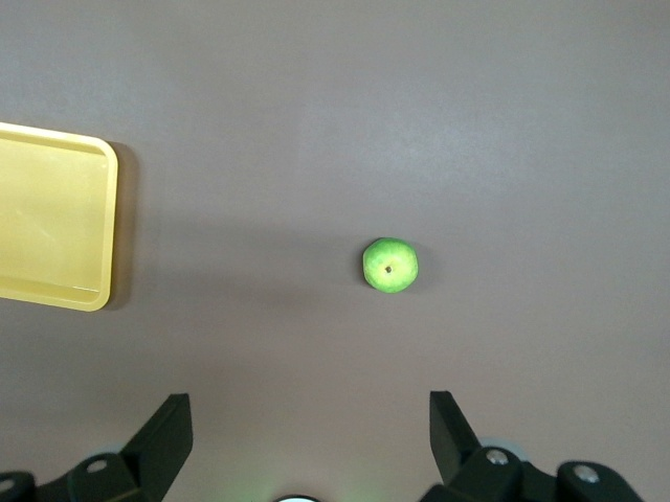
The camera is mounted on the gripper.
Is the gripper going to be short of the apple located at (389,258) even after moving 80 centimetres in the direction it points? no
